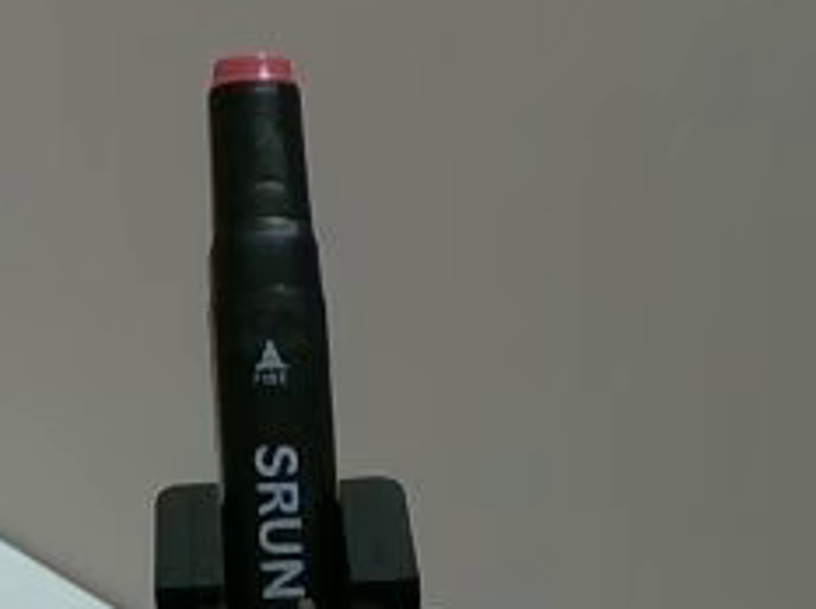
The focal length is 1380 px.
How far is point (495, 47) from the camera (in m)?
0.446
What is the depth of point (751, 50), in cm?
41.4
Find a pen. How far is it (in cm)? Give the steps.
Location: (264, 278)
Edge pixels: (220, 432), (331, 425)
Apparent size = √((331 − 220)² + (432 − 425)²) = 111 px
Real size ≈ 1.3 cm
Depth = focal length × real size / apparent size = 1380 × 1.3 / 111 = 16.2 cm
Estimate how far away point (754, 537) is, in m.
0.426
